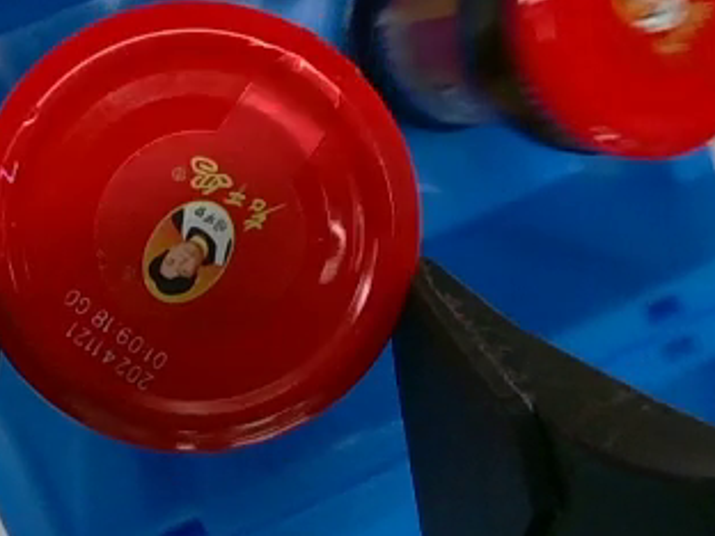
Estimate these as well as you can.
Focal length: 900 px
Please determine whether point (580,436) is closer to the camera than point (248,113).
(1) No
(2) Yes
Answer:
(2) Yes
I want to know how far point (46,14) is from the camera.
(1) 1.206 meters
(2) 0.128 meters
(3) 0.571 meters
(4) 0.270 meters
Answer:
(4) 0.270 meters
Ranking point (505,239) and point (305,113) by distance from the camera, which comes out farther?
(1) point (305,113)
(2) point (505,239)
Answer:
(2) point (505,239)
what is distance of point (145,232) to the camera
(1) 0.038 meters
(2) 0.068 meters
(3) 0.124 meters
(4) 0.021 meters
Answer:
(3) 0.124 meters
If I drew a straight line from point (505,239) to point (145,232), how long would it be?
(1) 0.056 meters
(2) 0.209 meters
(3) 0.108 meters
(4) 0.029 meters
Answer:
(2) 0.209 meters
Work out how far point (429,294) is from the camera's viewpoint.
(1) 0.127 meters
(2) 0.265 meters
(3) 0.061 meters
Answer:
(1) 0.127 meters
Not the pixel distance, the real one: how far is point (429,294) from point (305,113)?
(1) 0.030 meters
(2) 0.062 meters
Answer:
(1) 0.030 meters
